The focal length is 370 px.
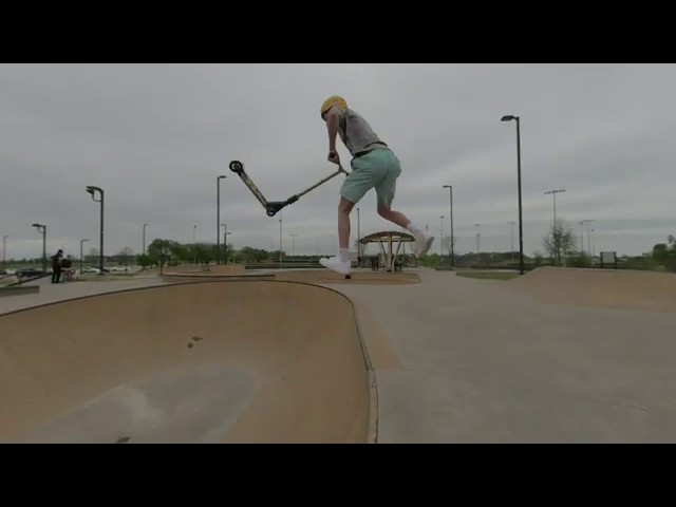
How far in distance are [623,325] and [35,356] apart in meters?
9.16

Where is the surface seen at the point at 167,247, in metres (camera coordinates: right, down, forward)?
(-30.07, -1.02, 64.38)

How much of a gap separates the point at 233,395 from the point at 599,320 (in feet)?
19.4

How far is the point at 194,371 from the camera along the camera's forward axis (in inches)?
277

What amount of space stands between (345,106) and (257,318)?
19.4 feet

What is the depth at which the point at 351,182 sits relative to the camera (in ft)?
12.9

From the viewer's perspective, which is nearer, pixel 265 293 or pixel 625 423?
pixel 625 423

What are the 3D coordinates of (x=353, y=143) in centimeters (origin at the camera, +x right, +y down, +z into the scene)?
(17, -124, 411)

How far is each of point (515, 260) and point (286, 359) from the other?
191ft

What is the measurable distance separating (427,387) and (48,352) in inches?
267

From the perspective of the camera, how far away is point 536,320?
5.52 m

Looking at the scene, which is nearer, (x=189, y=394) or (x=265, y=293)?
(x=189, y=394)

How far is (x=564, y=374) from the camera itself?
9.83 ft

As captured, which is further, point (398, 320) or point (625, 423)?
point (398, 320)

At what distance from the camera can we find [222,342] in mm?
8125

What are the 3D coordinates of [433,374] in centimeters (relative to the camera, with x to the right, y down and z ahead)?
(75, 94, 285)

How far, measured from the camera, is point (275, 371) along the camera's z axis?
6.55 m

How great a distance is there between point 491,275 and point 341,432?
22.2 m

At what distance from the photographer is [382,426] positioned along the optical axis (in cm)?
200

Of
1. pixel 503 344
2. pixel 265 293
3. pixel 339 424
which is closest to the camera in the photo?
pixel 339 424

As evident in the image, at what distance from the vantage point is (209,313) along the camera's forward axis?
8.95 metres

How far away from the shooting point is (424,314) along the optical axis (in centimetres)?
596

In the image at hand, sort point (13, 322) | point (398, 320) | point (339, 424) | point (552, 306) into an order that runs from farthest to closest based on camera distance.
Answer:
point (552, 306)
point (13, 322)
point (398, 320)
point (339, 424)
